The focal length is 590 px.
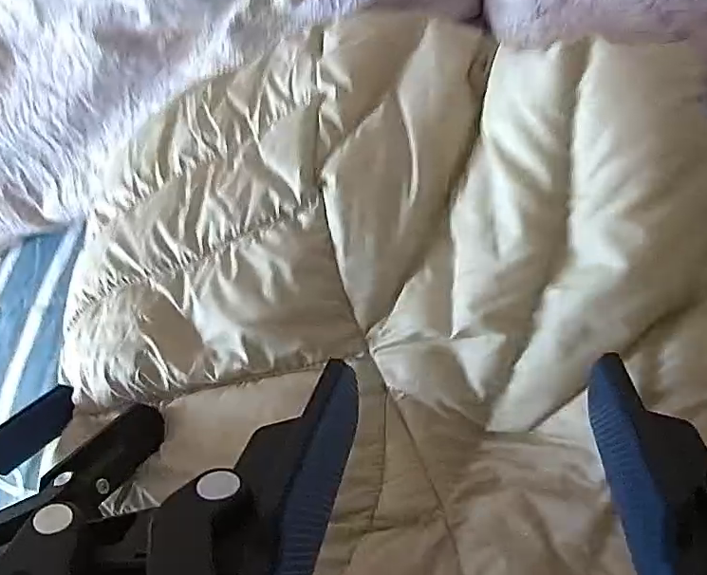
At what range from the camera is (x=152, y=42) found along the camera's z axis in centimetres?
39.7

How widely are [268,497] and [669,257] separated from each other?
112 mm

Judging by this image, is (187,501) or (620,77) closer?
(187,501)

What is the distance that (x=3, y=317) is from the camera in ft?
1.715

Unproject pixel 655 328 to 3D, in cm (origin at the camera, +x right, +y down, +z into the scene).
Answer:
(7.8, 1.2, 13.8)

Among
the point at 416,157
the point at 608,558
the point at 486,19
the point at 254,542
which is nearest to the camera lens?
the point at 254,542

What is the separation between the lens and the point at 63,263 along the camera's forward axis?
0.496m

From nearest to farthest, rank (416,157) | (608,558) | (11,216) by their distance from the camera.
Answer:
(608,558) < (416,157) < (11,216)

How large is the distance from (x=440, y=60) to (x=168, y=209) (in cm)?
12.3

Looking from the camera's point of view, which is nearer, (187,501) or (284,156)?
(187,501)

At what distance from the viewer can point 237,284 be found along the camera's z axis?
0.201m

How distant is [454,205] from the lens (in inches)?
6.88

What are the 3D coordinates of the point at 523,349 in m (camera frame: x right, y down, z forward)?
(0.046, 0.017, 0.155)

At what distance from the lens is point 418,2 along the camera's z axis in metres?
0.326

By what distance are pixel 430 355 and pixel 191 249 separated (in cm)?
10.3

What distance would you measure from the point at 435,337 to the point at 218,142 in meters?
0.118

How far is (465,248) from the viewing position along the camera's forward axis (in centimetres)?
16.7

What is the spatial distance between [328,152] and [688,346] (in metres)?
0.128

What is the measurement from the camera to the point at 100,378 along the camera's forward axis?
0.223 meters

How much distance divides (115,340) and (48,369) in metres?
0.265

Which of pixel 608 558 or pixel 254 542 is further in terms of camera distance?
pixel 608 558

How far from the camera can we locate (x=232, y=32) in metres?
0.358

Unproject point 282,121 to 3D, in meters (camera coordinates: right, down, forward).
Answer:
(-0.027, -0.059, 0.207)
